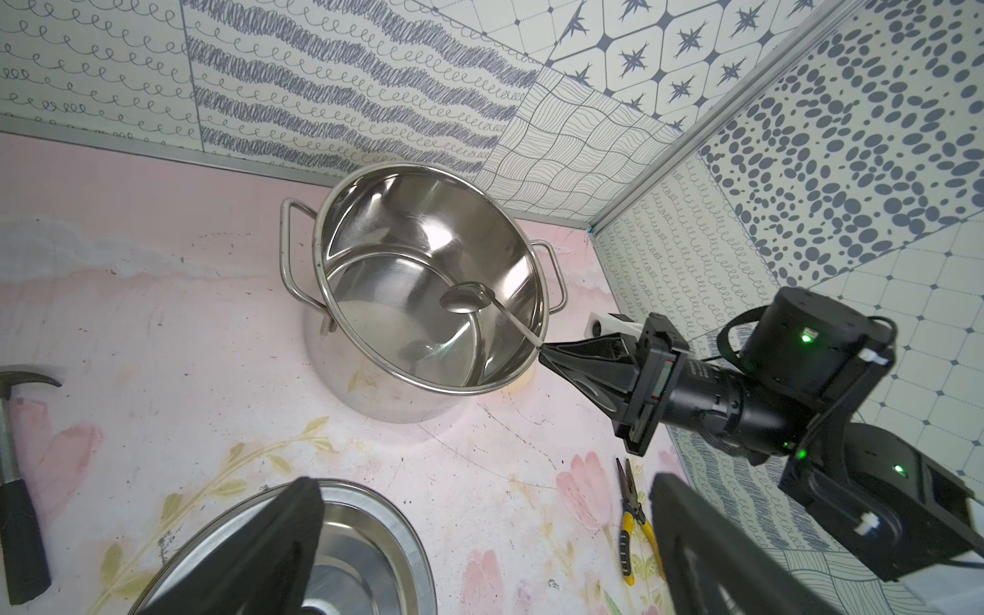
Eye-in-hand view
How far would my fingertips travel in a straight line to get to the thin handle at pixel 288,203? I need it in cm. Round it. 30 cm
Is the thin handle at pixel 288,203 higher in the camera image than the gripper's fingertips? yes
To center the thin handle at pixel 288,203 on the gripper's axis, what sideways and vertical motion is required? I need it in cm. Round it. left by 17 cm / up by 2 cm
